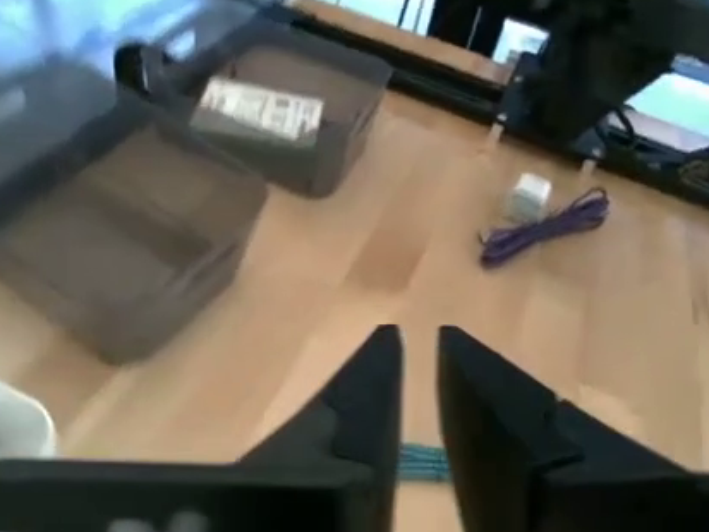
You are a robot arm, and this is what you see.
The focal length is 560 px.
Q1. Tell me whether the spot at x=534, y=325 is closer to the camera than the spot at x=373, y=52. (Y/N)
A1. Y

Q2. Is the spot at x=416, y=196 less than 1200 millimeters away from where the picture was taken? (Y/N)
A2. Y

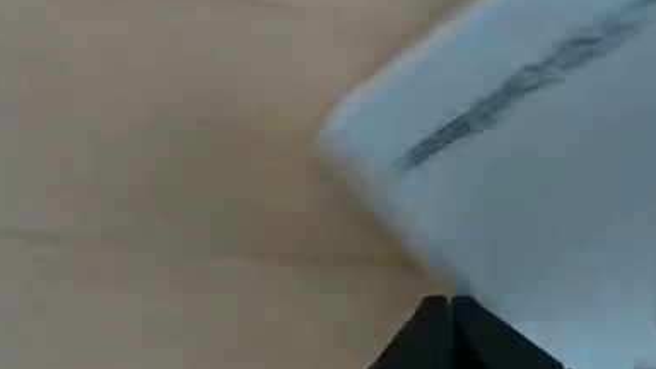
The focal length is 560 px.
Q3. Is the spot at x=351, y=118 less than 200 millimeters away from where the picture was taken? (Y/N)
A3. Y

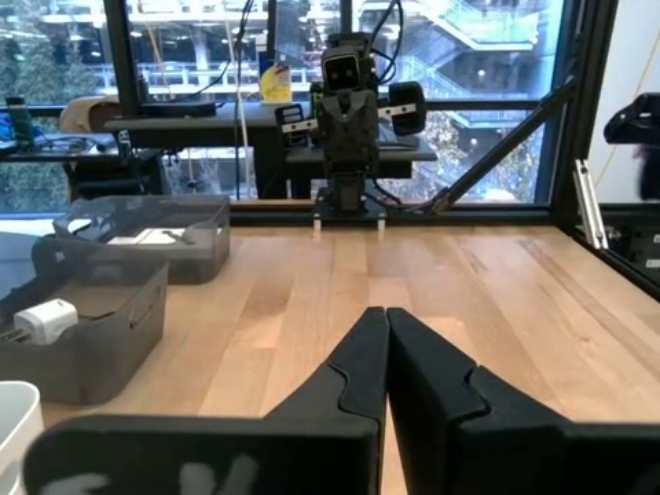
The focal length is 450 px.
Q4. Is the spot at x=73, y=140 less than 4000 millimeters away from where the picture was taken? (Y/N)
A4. Y

